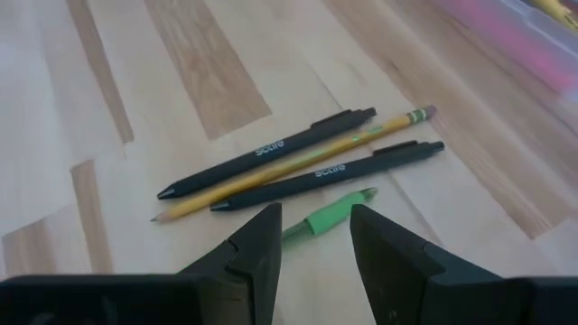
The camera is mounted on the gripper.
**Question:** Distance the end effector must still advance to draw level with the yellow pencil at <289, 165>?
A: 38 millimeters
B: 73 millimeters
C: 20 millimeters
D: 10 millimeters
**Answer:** B

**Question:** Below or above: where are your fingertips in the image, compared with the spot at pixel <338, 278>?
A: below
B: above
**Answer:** B

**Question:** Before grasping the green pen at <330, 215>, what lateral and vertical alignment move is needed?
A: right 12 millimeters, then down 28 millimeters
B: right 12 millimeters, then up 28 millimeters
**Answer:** A

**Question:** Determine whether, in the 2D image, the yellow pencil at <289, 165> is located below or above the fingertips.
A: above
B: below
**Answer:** A

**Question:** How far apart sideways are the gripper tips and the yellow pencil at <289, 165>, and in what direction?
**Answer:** Left 11 millimeters.

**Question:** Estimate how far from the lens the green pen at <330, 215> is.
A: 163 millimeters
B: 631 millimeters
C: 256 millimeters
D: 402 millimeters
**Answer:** A

